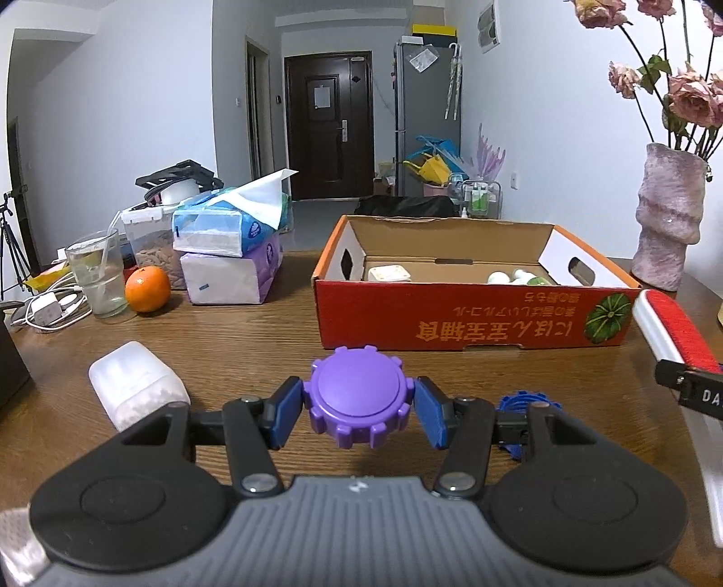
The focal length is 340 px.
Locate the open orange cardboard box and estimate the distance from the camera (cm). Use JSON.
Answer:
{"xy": [470, 323], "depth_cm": 28.5}

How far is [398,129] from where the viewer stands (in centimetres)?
261.9

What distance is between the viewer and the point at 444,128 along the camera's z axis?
2594mm

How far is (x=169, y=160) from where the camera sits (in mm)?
2264

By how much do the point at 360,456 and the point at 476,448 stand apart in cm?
15.0

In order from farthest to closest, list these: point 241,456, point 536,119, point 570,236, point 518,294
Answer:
point 536,119 > point 570,236 > point 518,294 > point 241,456

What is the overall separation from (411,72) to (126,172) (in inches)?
102.31

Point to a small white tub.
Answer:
(389,274)

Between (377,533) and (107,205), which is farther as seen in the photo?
(107,205)

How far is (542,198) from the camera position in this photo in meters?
1.344

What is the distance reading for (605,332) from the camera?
0.918 feet

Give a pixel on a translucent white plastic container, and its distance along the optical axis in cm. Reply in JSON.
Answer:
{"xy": [135, 384], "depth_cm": 20.6}

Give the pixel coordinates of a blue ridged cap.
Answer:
(527, 398)

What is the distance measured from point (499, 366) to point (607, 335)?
0.444 feet

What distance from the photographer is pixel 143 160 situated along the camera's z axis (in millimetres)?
2237

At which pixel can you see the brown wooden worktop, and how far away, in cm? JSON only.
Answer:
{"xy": [253, 357], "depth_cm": 30.3}

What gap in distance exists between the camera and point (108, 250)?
356 mm

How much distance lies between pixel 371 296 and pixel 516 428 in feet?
0.635

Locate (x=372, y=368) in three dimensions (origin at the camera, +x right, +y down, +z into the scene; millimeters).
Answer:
(6, 31, 153)

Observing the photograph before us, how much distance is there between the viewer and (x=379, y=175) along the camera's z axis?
4314 mm

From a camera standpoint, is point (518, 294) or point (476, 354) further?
point (476, 354)

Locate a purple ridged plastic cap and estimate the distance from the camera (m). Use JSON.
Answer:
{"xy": [359, 409], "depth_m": 0.136}

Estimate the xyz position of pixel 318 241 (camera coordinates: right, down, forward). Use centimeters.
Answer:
(-36.3, -53.1, 294.7)
